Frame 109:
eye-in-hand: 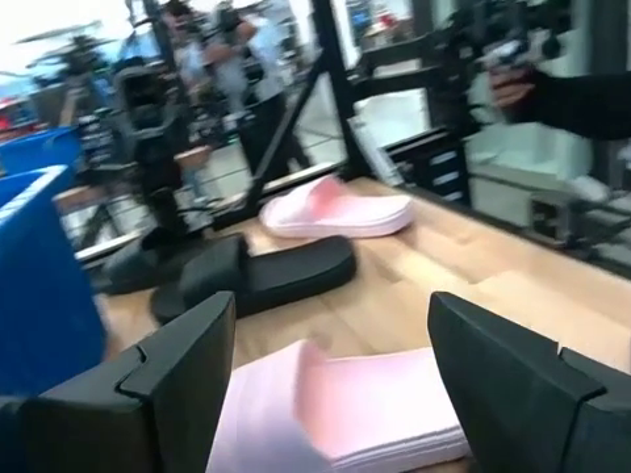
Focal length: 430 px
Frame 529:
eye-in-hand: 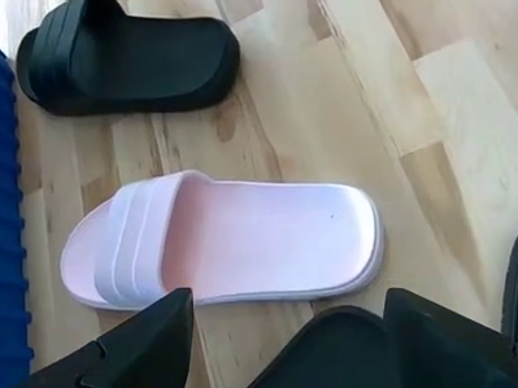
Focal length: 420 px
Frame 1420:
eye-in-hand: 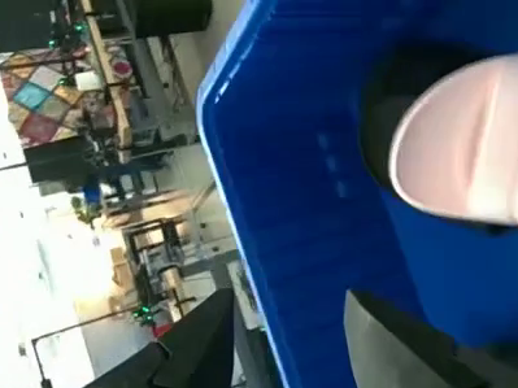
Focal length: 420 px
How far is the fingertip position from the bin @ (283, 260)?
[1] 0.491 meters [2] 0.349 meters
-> 2
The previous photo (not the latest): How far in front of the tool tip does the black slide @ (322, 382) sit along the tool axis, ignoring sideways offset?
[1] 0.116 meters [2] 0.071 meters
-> 1
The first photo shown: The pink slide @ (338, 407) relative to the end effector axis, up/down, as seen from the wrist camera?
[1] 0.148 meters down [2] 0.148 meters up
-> 1
